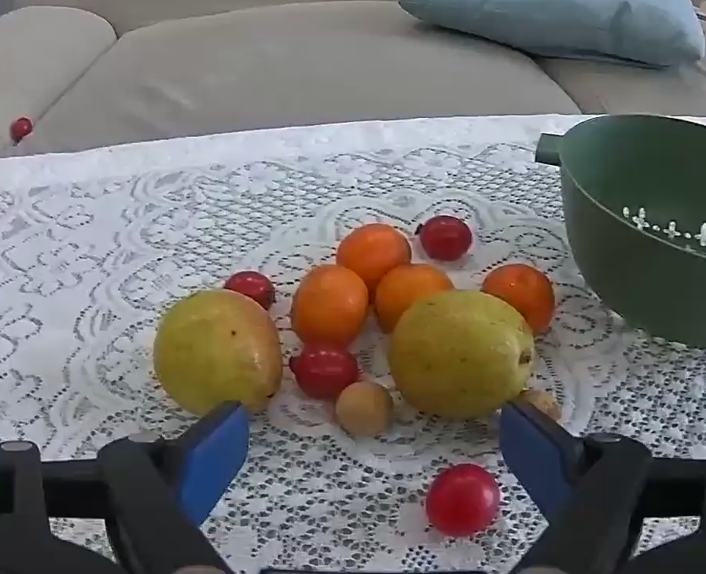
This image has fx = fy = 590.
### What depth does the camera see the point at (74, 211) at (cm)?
The depth of the point at (74, 211) is 46.9 cm.

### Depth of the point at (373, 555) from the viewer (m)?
The estimated depth of the point at (373, 555) from the camera is 0.230 m.

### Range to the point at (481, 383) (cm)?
The z-distance from the camera to the point at (481, 383) is 25.0 cm.

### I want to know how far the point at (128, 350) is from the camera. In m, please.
In this image, the depth of the point at (128, 350) is roughly 0.332 m.

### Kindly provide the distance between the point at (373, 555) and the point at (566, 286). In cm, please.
distance from the point at (373, 555) to the point at (566, 286) is roughly 22.0 cm

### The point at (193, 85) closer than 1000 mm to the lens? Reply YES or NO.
YES

